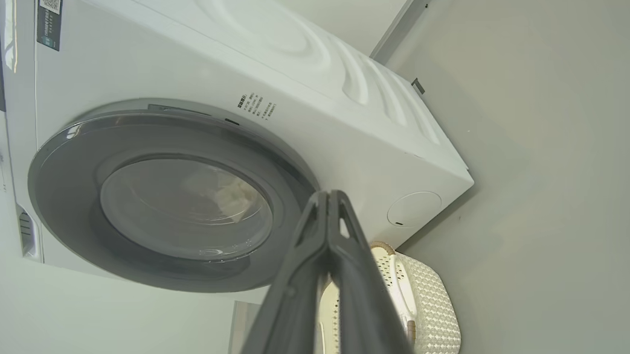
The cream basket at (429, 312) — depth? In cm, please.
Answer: 48.5 centimeters
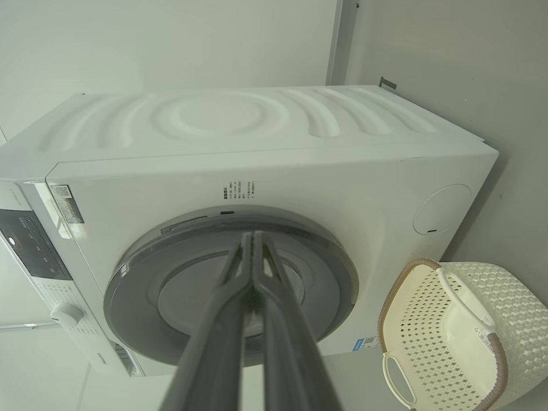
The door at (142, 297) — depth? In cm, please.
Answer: 46.6 centimeters
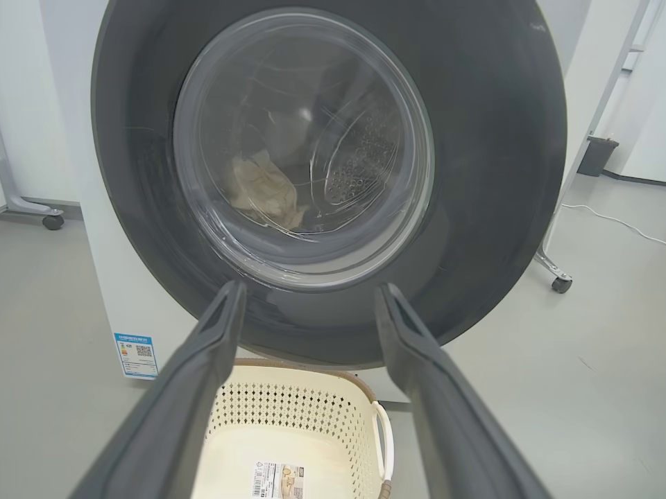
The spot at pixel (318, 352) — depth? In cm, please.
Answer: 42.1 centimeters
